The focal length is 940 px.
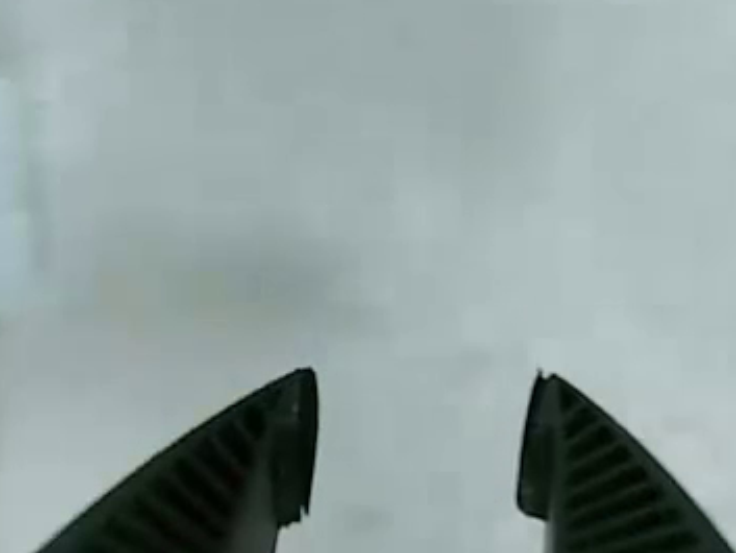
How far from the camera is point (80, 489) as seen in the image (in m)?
0.190

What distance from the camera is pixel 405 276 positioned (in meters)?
0.179

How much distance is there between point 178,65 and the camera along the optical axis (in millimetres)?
175

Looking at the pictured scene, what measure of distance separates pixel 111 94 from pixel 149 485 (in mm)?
92

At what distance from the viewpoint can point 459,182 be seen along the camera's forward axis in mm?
175

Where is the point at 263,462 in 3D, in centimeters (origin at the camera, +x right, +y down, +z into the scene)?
(-1.4, 2.4, 12.1)

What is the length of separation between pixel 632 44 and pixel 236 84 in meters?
0.072

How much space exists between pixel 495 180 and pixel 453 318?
0.089 feet

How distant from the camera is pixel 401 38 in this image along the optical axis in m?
0.172

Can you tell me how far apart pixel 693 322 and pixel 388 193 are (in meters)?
0.062

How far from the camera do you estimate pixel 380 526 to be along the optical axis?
0.187 meters

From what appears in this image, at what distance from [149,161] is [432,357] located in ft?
0.215

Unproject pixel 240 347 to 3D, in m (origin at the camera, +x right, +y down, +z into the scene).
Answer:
(-0.025, 0.014, 0.184)

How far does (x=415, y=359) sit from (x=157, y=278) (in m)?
0.052

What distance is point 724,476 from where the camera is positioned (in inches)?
7.12

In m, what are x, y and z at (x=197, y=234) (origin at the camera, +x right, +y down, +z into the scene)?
(-0.033, -0.008, 0.180)

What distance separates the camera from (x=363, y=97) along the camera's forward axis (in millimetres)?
174

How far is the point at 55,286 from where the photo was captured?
0.184 metres
